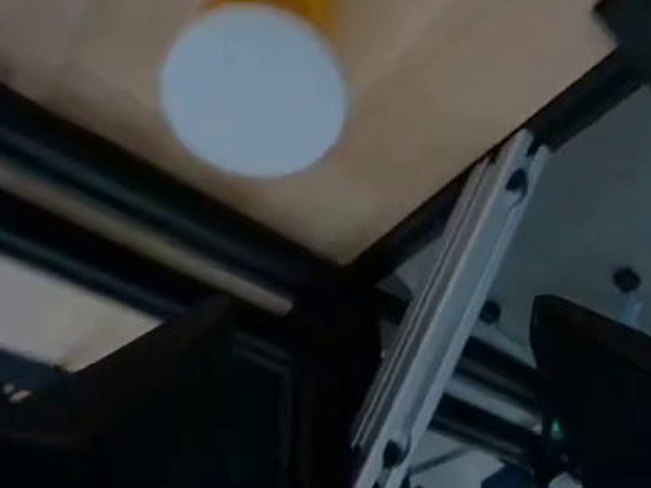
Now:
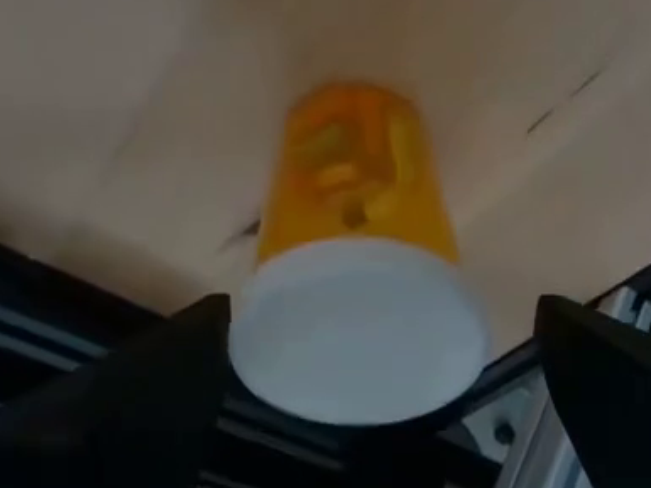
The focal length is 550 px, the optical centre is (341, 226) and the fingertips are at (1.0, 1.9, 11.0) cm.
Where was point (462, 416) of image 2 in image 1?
[394, 267]
